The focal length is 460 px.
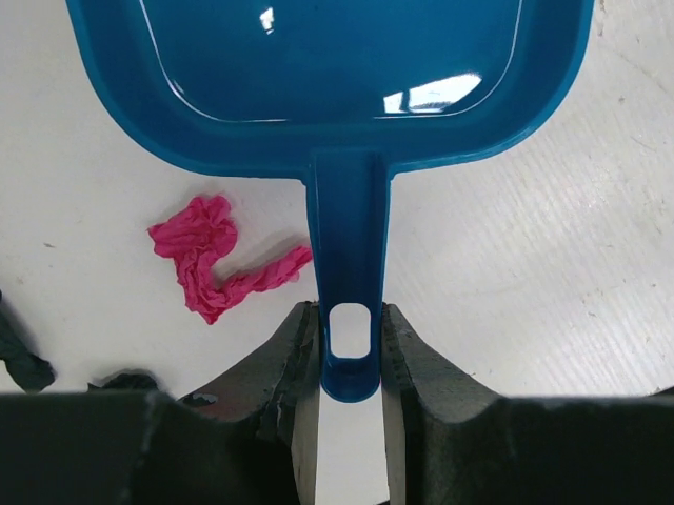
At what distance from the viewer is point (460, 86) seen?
4.73 inches

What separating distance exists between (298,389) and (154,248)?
20.4 centimetres

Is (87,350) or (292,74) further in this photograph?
(87,350)

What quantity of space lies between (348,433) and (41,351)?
21.3 centimetres

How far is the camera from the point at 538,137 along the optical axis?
8.82 inches

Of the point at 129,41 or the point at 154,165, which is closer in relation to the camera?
the point at 129,41

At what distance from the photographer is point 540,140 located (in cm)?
22.4

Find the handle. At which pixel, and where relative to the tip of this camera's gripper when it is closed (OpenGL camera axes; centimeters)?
(350, 254), offset (-0.5, 2.0, 3.1)

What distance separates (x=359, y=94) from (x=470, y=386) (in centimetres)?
8.0

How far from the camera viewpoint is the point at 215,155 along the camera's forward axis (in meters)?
0.111

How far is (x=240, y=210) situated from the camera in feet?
0.848

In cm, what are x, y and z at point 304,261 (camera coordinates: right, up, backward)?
(-1.6, -0.5, -25.5)

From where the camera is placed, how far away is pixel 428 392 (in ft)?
0.249

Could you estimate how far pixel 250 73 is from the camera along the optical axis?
120 millimetres

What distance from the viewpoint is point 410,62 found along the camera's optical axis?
119 mm

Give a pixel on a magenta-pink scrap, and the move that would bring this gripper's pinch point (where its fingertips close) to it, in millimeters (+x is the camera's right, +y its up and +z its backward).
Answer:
(215,258), offset (-75, 17, -109)

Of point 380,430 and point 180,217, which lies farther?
point 380,430

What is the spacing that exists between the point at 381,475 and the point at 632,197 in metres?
0.237

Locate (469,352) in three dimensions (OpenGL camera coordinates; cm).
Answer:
(8.1, -6.1, -27.1)
